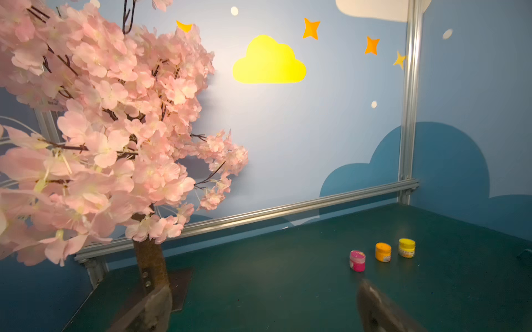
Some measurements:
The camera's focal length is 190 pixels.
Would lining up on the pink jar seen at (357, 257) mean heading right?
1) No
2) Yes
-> 2
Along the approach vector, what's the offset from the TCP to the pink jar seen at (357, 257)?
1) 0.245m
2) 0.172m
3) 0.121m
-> 1
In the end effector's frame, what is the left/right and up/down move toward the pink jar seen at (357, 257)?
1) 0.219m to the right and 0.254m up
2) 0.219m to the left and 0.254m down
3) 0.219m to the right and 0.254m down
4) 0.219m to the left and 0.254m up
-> 3
